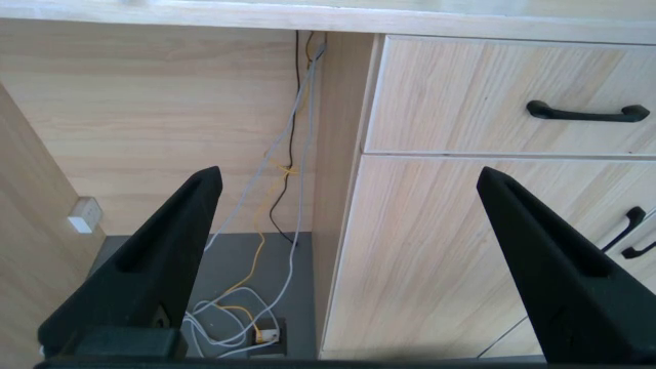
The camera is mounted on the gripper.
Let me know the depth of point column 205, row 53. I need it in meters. 0.714 m
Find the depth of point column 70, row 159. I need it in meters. 0.912 m
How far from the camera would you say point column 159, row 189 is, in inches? 40.1 in
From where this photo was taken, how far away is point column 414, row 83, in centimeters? 31.4 cm
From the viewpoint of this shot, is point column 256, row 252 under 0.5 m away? no
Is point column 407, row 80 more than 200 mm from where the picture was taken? yes
